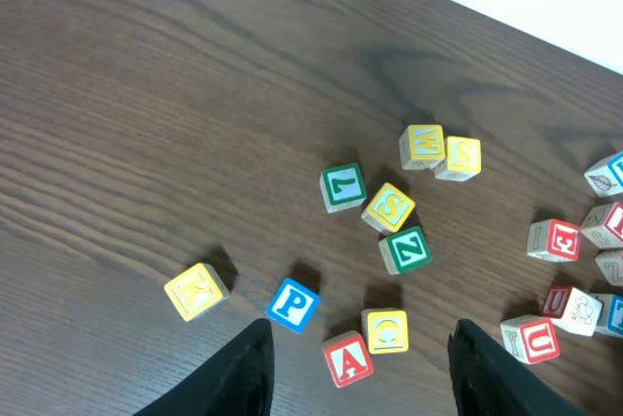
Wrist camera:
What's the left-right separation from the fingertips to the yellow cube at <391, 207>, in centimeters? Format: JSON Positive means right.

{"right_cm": 2.6}

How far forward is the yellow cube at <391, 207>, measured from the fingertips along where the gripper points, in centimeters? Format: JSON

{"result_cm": 19.7}

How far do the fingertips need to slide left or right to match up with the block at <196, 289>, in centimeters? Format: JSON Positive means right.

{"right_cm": -11.4}

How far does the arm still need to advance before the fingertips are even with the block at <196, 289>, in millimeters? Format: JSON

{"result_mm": 140}

